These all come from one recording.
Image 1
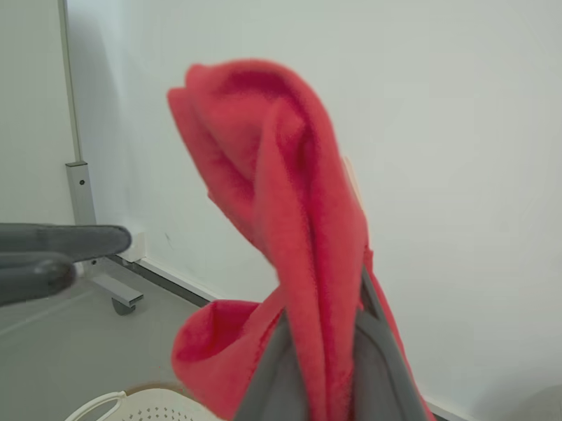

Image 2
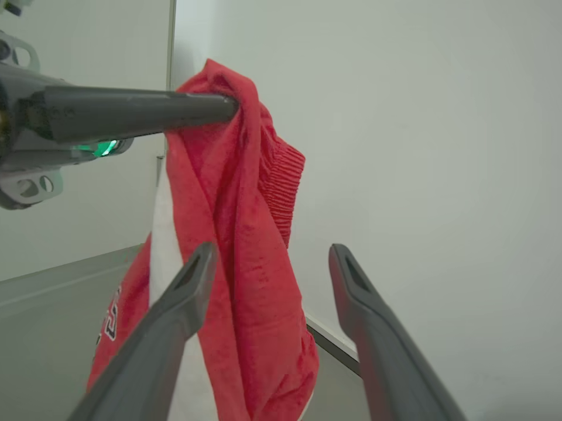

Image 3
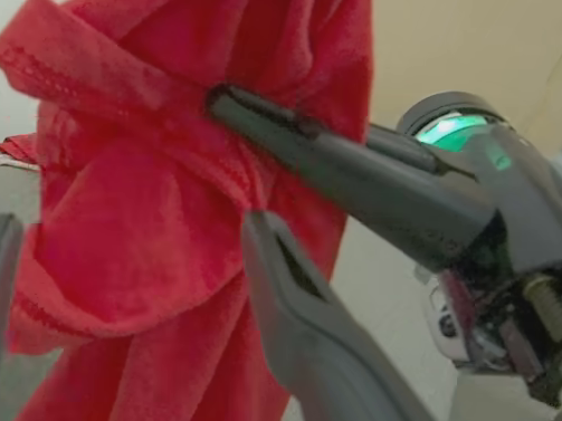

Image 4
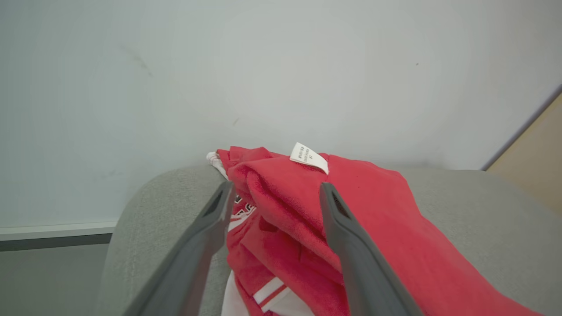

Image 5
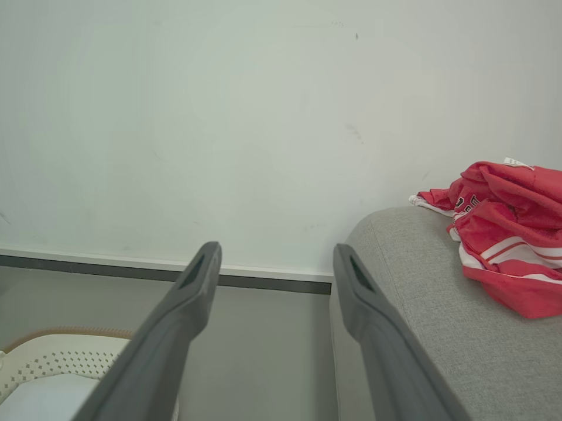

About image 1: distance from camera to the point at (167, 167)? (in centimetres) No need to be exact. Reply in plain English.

It's about 94 centimeters away.

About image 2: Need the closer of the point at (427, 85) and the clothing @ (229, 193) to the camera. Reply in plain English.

The clothing @ (229, 193) is in front.

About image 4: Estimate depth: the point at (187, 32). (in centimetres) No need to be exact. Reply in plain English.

Somewhere near 29 centimeters.

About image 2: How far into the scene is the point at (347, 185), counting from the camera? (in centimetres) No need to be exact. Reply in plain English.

Looks like 68 centimeters.

